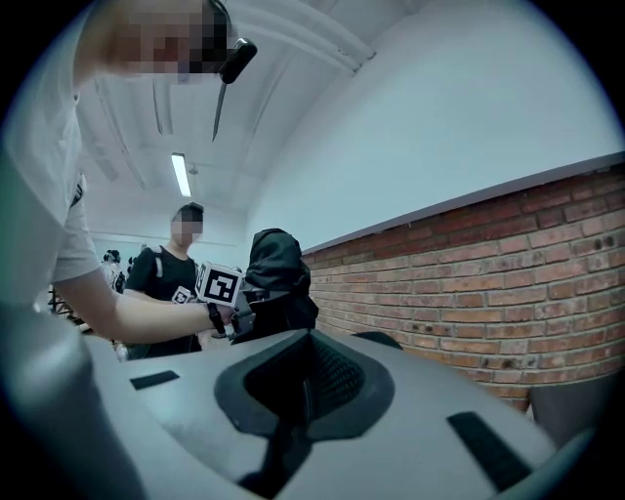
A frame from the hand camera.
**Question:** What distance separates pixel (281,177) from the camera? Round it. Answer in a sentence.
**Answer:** Relative to the camera, pixel (281,177) sits at a depth of 64 in.

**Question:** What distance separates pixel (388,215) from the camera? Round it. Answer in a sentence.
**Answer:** Relative to the camera, pixel (388,215) sits at a depth of 22 in.

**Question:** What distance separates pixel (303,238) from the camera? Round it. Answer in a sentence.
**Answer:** Relative to the camera, pixel (303,238) sits at a depth of 43 in.

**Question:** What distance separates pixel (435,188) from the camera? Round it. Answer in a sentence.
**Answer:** Relative to the camera, pixel (435,188) sits at a depth of 16 in.

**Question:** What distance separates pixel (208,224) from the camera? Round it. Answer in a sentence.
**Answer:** Relative to the camera, pixel (208,224) sits at a depth of 107 in.

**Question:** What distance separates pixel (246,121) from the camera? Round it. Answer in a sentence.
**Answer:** Relative to the camera, pixel (246,121) sits at a depth of 54 in.

